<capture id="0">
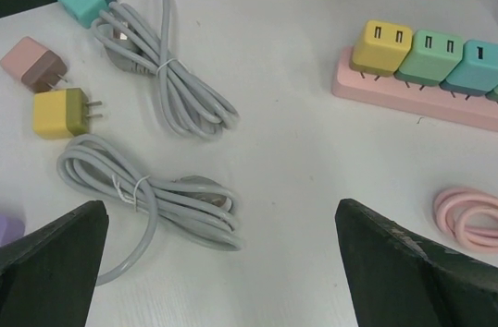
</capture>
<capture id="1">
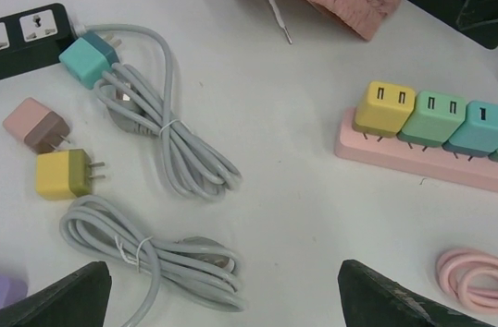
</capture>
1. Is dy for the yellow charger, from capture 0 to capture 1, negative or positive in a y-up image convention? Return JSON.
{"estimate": "negative"}
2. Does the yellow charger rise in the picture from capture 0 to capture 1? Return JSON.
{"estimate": "no"}
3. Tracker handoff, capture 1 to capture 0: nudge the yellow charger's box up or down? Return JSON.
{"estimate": "up"}
